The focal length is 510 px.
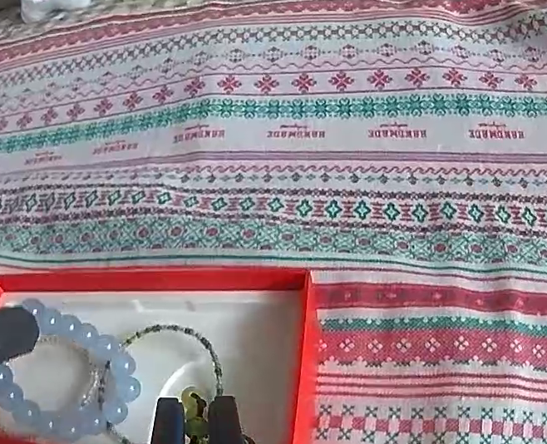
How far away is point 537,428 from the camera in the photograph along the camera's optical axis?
20.4 centimetres

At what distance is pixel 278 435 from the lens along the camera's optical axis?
0.189m

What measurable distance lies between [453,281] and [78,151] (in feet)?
0.991

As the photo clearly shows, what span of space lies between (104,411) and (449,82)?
31.3 centimetres

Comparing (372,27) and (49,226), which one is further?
(372,27)

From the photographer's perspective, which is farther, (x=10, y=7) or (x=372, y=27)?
(x=10, y=7)

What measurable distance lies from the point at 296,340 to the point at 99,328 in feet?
0.326

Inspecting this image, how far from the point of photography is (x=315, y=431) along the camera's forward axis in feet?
0.742

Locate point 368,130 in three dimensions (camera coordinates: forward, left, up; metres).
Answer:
(0.353, -0.068, 0.064)

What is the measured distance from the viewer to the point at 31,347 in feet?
0.536

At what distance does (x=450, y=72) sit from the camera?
1.172 feet

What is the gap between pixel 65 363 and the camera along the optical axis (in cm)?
23.1

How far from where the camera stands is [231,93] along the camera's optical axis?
38.4cm

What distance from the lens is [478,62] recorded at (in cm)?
36.2

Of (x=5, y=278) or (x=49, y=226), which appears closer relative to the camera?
(x=5, y=278)

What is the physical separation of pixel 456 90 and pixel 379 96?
0.190 feet

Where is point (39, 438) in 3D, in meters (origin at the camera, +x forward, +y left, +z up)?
(0.197, 0.103, -0.096)
